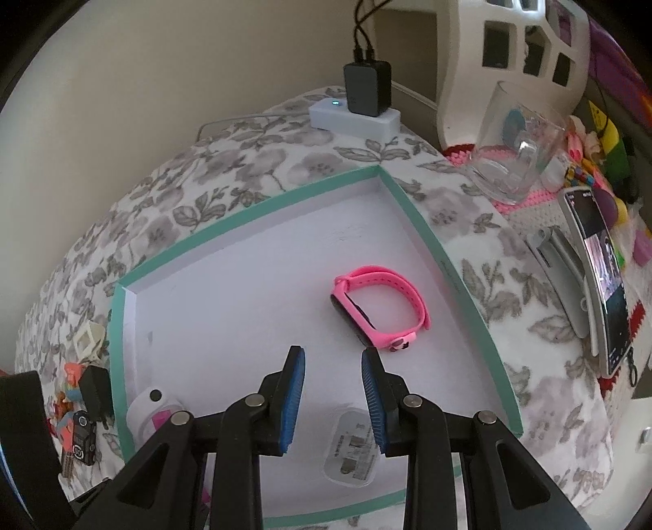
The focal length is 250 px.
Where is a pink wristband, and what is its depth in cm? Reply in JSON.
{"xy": [372, 274], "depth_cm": 17.0}
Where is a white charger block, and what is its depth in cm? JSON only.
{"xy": [329, 115], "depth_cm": 26.2}
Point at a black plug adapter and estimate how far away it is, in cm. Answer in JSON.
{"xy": [367, 80], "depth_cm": 19.5}
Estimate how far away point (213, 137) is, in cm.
34.0
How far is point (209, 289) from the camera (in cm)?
20.4
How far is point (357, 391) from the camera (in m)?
0.153
